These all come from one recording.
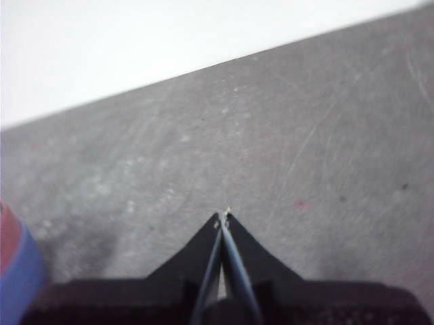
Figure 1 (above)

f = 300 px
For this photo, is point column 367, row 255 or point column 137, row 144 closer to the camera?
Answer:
Point column 367, row 255 is the nearer one.
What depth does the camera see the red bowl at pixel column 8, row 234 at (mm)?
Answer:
The depth is 242 mm.
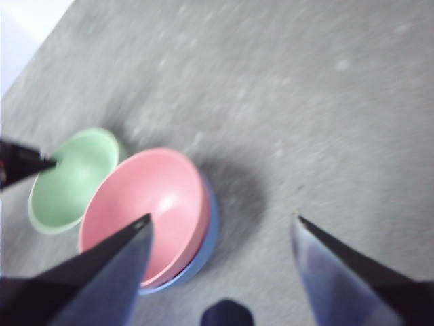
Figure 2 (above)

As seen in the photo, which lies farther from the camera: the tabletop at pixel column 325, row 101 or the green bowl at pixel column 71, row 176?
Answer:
The green bowl is more distant.
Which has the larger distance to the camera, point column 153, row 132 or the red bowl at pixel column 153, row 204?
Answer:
I think point column 153, row 132.
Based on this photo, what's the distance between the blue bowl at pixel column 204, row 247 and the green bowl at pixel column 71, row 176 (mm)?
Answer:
I'd say 281 mm.
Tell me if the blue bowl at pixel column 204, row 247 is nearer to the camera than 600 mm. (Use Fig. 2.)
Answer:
yes
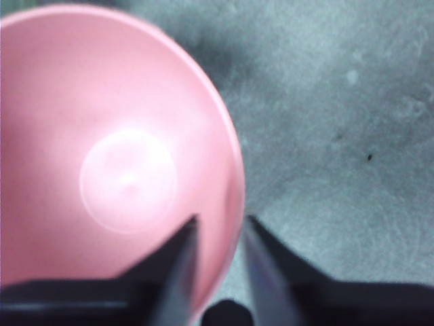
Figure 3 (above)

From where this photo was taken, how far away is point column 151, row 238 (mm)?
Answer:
I'd estimate 185 mm.
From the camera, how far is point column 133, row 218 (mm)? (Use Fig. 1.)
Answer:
Around 355 mm.
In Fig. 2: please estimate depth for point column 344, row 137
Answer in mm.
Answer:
The camera is 362 mm from point column 344, row 137.
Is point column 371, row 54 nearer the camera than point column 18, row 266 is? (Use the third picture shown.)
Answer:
no
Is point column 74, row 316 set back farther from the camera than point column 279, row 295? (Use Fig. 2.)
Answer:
no
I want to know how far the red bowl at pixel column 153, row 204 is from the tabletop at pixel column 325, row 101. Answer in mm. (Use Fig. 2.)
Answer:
Around 257 mm.
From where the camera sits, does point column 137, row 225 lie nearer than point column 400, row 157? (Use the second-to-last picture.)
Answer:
yes
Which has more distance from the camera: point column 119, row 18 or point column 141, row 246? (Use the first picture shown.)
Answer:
I think point column 119, row 18.
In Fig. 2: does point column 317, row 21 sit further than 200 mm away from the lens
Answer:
yes
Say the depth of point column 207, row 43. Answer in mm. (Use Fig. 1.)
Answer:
Approximately 722 mm.
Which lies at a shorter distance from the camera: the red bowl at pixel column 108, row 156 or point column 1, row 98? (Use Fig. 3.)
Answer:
It's point column 1, row 98.
